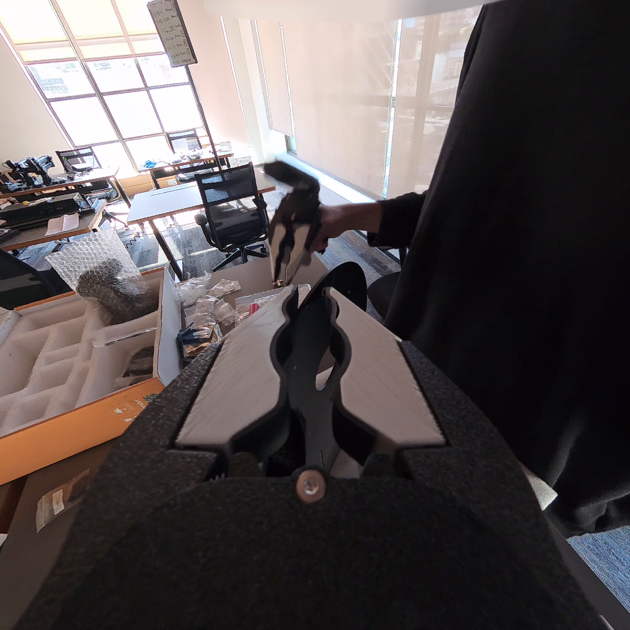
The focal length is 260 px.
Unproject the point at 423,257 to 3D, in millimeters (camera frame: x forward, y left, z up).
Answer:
(354, -146, 78)

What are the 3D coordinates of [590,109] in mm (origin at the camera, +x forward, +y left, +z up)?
(194, -202, 150)

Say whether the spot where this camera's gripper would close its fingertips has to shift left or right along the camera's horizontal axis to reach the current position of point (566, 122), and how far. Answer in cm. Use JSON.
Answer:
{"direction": "right", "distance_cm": 19.6}

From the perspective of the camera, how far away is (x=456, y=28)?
160.2 centimetres

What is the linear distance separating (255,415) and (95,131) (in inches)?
263.42

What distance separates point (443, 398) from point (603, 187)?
24.8cm

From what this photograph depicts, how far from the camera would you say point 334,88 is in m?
2.778

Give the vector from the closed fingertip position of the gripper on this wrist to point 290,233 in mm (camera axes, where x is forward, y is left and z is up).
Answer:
(308, 42, 128)

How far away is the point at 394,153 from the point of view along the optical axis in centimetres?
238.9

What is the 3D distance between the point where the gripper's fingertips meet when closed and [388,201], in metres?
0.413

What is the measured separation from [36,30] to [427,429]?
6.760 meters

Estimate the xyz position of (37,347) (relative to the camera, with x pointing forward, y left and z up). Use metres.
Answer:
(0.494, 0.518, -0.062)

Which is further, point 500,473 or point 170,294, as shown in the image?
point 170,294

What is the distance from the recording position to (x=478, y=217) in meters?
0.281

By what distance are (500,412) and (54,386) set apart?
63.9 centimetres

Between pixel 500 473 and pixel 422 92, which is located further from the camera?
pixel 422 92

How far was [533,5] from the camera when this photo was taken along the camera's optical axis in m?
0.209

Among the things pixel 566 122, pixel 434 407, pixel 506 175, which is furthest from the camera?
pixel 506 175

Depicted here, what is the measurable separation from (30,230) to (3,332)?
239.9cm

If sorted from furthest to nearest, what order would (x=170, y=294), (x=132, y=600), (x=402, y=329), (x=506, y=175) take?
(x=170, y=294)
(x=402, y=329)
(x=506, y=175)
(x=132, y=600)

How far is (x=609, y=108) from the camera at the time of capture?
0.185 meters

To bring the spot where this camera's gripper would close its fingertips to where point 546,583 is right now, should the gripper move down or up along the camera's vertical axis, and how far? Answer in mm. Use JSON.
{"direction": "down", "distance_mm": 58}

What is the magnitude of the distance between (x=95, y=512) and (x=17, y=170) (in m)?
4.774

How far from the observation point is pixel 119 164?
4975 mm

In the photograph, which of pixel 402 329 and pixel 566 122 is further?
pixel 402 329

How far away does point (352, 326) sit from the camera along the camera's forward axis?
103 mm

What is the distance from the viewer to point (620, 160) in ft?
0.614
